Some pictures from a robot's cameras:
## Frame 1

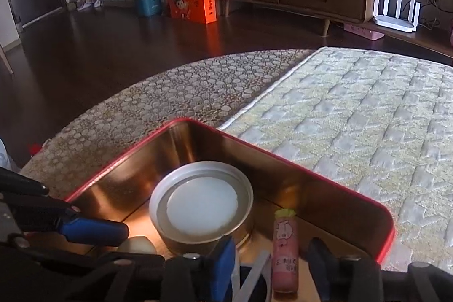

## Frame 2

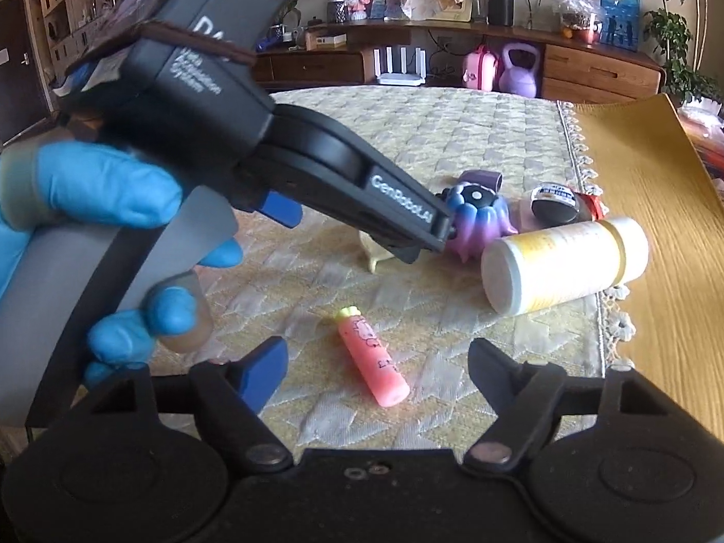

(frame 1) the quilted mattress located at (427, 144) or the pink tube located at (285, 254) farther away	the quilted mattress
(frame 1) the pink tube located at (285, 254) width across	1.7 centimetres
